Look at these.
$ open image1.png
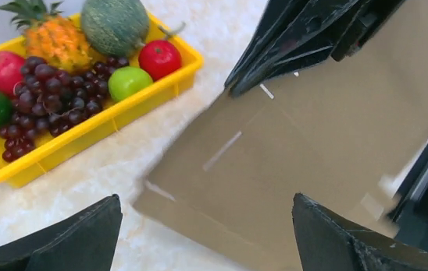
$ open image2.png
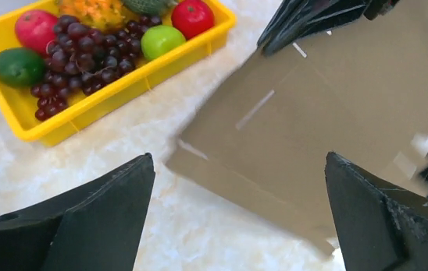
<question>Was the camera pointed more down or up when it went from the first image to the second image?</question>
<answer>Down</answer>
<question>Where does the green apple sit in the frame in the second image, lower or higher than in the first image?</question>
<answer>Higher</answer>
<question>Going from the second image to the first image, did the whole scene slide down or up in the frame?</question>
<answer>Down</answer>
